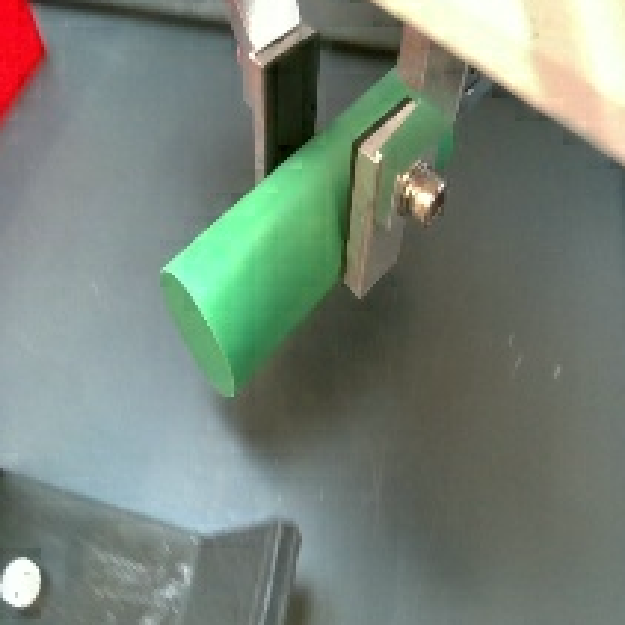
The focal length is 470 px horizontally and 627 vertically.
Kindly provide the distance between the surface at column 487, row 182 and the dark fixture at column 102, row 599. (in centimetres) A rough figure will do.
19

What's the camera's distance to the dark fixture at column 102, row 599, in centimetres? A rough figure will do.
13

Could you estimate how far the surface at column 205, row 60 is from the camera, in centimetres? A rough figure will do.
26

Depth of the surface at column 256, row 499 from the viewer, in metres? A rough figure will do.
0.15

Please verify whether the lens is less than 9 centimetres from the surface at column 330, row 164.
no

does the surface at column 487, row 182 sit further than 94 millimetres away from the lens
yes

